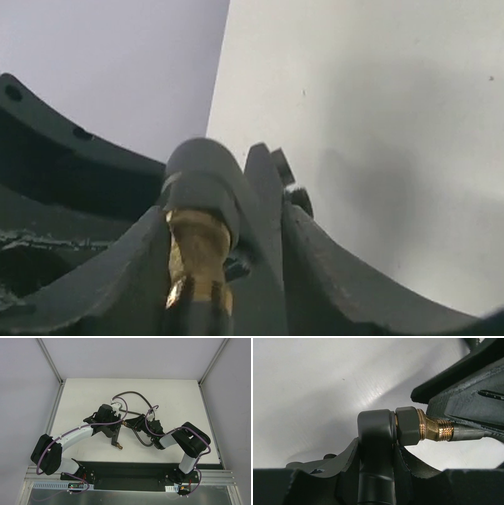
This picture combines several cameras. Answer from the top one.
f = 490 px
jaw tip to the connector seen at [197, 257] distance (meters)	0.017
